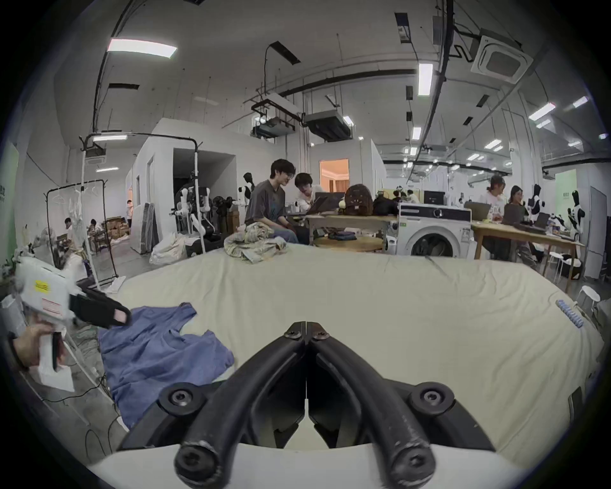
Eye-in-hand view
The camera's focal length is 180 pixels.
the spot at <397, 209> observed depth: 1371mm
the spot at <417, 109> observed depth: 5008mm
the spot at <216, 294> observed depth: 527mm
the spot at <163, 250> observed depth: 2692mm
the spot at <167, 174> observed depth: 3062mm
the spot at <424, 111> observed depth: 5025mm
